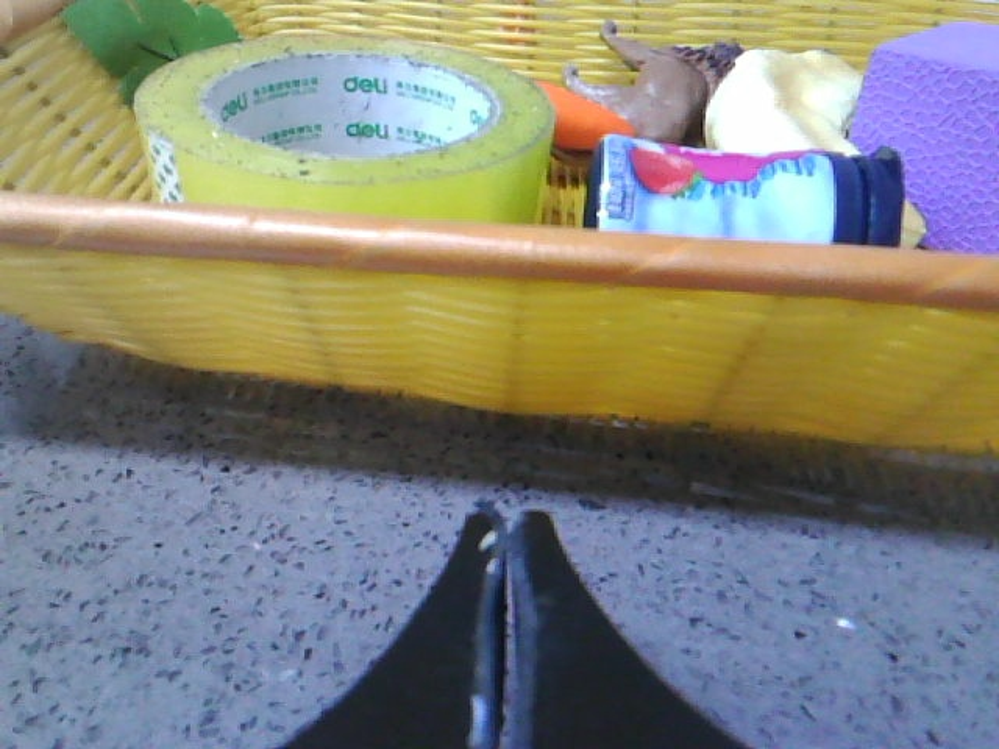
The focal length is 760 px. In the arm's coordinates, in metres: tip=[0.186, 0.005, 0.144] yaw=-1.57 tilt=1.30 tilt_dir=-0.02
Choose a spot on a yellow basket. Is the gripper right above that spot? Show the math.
Yellow basket: pixel (515, 337)
Spot straight below the gripper: (503, 701)
Error right in the picture ≈ 0.002 m
Error up in the picture ≈ 0.048 m
Picture right, in the arm's axes = (cos(yaw), sin(yaw)) = (cos(-1.57), sin(-1.57)) = (0.001, -1.000)
Picture up, in the arm's axes = (-sin(yaw), cos(yaw)) = (1.000, 0.001)
Move = error right * picture right + error up * picture up = 0.002 * (0.001, -1.000) + 0.048 * (1.000, 0.001) = (0.048, -0.002) m
Target = tip + move = (0.186, 0.005) + (0.048, -0.002) = (0.234, 0.003) m
Length of the move = sqrt(0.048^2 + (-0.002)^2) = 0.048 m
Lined up (within 0.02 m)? 0.048 >= 0.02, so no
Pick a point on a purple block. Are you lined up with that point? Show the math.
Purple block: pixel (937, 125)
Spot straight below the gripper: (503, 701)
Error right in the picture ≈ 0.140 m
Error up in the picture ≈ 0.162 m
Picture right, in the arm's axes = (cos(yaw), sin(yaw)) = (cos(-1.57), sin(-1.57)) = (0.001, -1.000)
Picture up, in the arm's axes = (-sin(yaw), cos(yaw)) = (1.000, 0.001)
Move = error right * picture right + error up * picture up = 0.140 * (0.001, -1.000) + 0.162 * (1.000, 0.001) = (0.162, -0.140) m
Target = tip + move = (0.186, 0.005) + (0.162, -0.140) = (0.348, -0.135) m
Length of the move = sqrt(0.162^2 + (-0.140)^2) = 0.214 m
Lined up (within 0.02 m)? 0.214 >= 0.02, so no
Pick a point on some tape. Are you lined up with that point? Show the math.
Tape: pixel (344, 133)
Spot straight below the gripper: (503, 701)
Error right in the picture ≈ -0.051 m
Error up in the picture ≈ 0.177 m
Picture right, in the arm's axes = (cos(yaw), sin(yaw)) = (cos(-1.57), sin(-1.57)) = (0.001, -1.000)
Picture up, in the arm's axes = (-sin(yaw), cos(yaw)) = (1.000, 0.001)
Move = error right * picture right + error up * picture up = -0.051 * (0.001, -1.000) + 0.177 * (1.000, 0.001) = (0.177, 0.051) m
Target = tip + move = (0.186, 0.005) + (0.177, 0.051) = (0.363, 0.056) m
Length of the move = sqrt(0.177^2 + 0.051^2) = 0.184 m
Lined up (within 0.02 m)? 0.184 >= 0.02, so no
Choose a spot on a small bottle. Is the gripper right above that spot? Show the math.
Small bottle: pixel (750, 191)
Spot straight below the gripper: (503, 701)
Error right in the picture ≈ 0.065 m
Error up in the picture ≈ 0.109 m
Picture right, in the arm's axes = (cos(yaw), sin(yaw)) = (cos(-1.57), sin(-1.57)) = (0.001, -1.000)
Picture up, in the arm's axes = (-sin(yaw), cos(yaw)) = (1.000, 0.001)
Move = error right * picture right + error up * picture up = 0.065 * (0.001, -1.000) + 0.109 * (1.000, 0.001) = (0.109, -0.065) m
Target = tip + move = (0.186, 0.005) + (0.109, -0.065) = (0.295, -0.060) m
Length of the move = sqrt(0.109^2 + (-0.065)^2) = 0.127 m
Lined up (within 0.02 m)? 0.127 >= 0.02, so no
